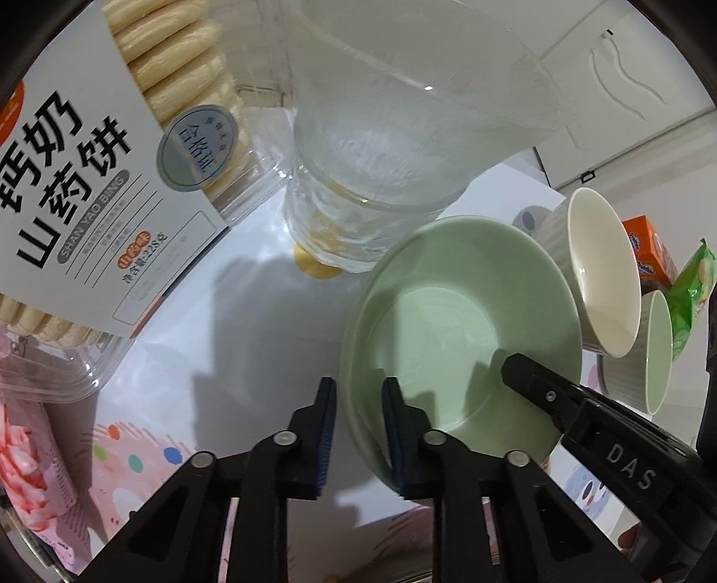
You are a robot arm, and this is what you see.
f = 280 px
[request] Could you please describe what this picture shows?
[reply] A black gripper reaches over a table toward a pale green bowl, with a clear plastic container, a package of biscuits and other bowls or cups nearby.
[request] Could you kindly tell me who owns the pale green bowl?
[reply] I can't tell that from the photo.
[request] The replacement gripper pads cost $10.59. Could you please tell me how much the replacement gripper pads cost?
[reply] $10.59
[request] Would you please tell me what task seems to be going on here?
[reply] Picking up or placing a green bowl.
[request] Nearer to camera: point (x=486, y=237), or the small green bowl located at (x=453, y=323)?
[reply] Point (x=486, y=237)
